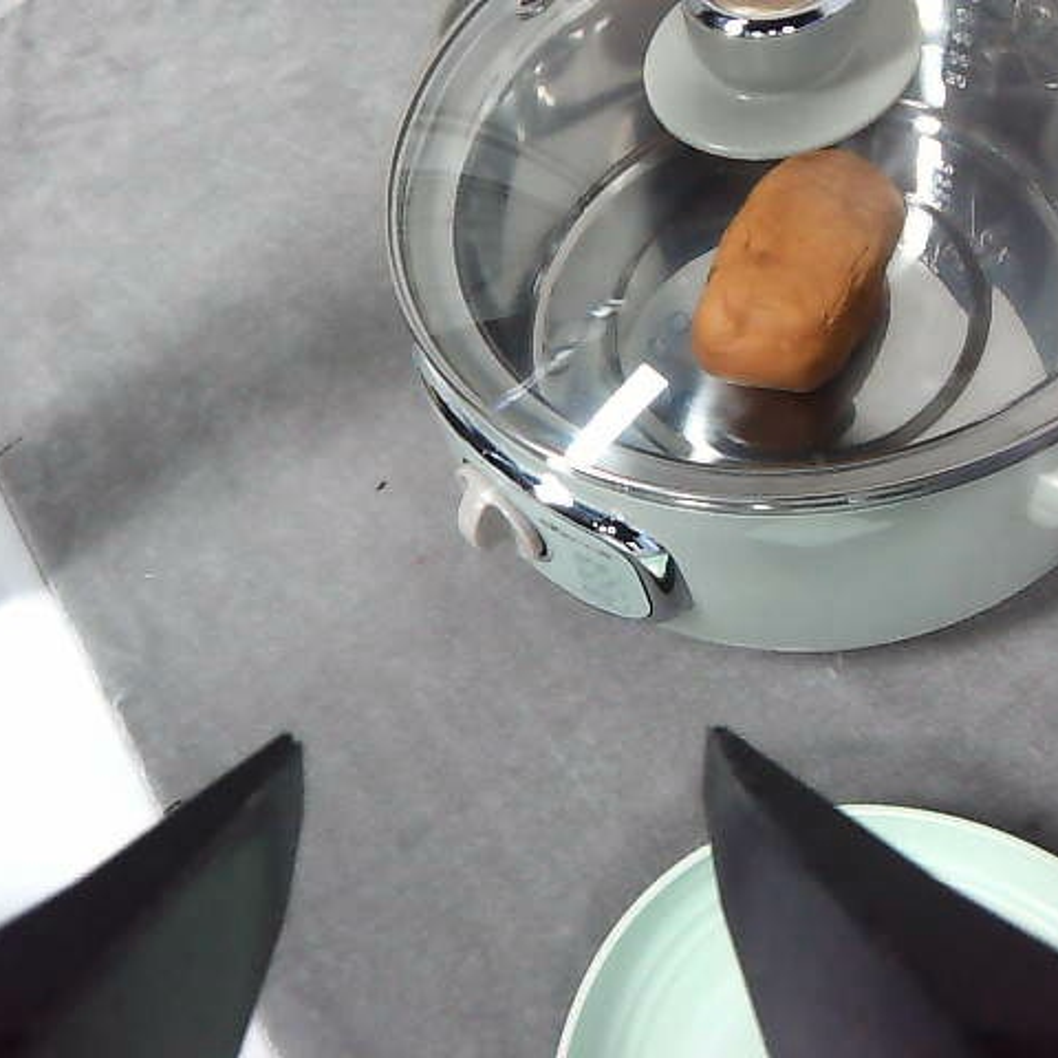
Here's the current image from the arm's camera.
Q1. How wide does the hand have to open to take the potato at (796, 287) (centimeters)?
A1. 5.6

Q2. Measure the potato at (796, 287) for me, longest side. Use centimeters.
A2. 8.3

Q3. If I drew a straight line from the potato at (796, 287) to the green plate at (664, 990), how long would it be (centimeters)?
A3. 22.9

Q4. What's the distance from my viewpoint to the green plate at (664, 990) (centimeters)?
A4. 32.5

